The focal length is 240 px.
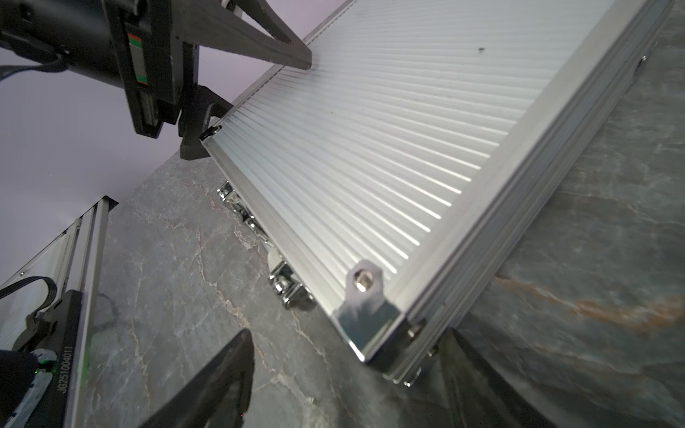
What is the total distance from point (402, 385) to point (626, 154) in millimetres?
147

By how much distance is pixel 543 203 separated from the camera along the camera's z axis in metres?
0.12

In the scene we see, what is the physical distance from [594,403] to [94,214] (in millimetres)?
614

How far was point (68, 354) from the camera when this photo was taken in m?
0.22

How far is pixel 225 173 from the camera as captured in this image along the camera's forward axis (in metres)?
0.15

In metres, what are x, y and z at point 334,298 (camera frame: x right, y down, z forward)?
(-0.003, 0.027, 0.077)

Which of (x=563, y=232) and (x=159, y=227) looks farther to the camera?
(x=159, y=227)

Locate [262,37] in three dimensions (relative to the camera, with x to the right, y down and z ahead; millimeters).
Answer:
(-48, -94, 141)

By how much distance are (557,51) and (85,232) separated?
1.865 ft

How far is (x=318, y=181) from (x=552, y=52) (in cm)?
10.5

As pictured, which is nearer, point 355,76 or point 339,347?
point 339,347

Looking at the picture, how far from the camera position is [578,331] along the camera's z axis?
9.1 centimetres

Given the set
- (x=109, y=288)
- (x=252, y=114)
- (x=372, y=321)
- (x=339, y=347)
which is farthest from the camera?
(x=109, y=288)

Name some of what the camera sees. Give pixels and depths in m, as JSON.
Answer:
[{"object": "latches", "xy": [289, 289], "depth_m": 0.151}]

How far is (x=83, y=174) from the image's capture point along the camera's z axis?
1.306 ft

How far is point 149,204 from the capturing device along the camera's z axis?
13.15 inches

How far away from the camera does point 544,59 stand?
9.3cm

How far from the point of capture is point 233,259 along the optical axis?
195 mm
